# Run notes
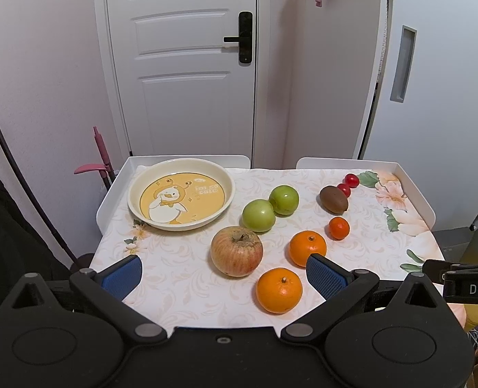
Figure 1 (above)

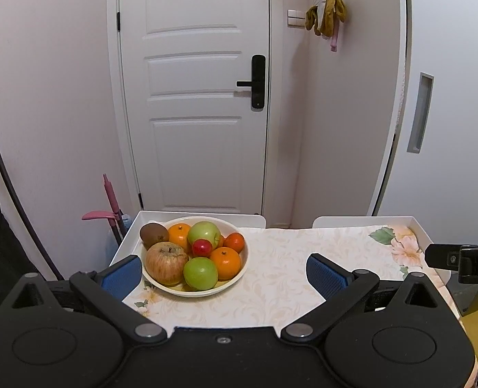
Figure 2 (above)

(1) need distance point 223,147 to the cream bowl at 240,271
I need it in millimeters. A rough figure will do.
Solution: Roughly 1044 millimeters.
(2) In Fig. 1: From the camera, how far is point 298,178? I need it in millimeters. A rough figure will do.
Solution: Roughly 555 millimeters.
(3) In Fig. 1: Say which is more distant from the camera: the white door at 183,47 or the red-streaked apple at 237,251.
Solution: The white door.
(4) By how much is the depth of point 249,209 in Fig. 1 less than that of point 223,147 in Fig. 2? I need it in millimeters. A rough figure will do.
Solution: 968 millimeters.
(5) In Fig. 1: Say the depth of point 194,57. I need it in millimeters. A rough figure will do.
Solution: Roughly 1171 millimeters.
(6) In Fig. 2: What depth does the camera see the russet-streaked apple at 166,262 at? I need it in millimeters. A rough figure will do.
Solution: Roughly 366 millimeters.
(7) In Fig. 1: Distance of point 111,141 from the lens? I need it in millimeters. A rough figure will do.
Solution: Roughly 1346 millimeters.
